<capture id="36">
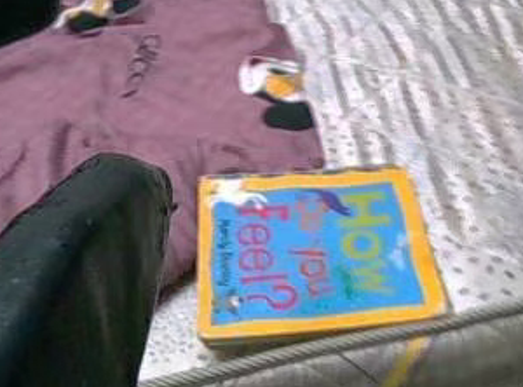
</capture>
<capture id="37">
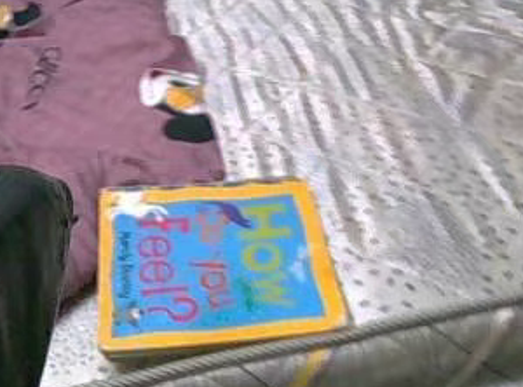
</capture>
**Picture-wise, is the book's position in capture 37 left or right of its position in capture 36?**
left

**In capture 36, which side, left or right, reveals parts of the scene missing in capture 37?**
left

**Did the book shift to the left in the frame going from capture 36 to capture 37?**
yes

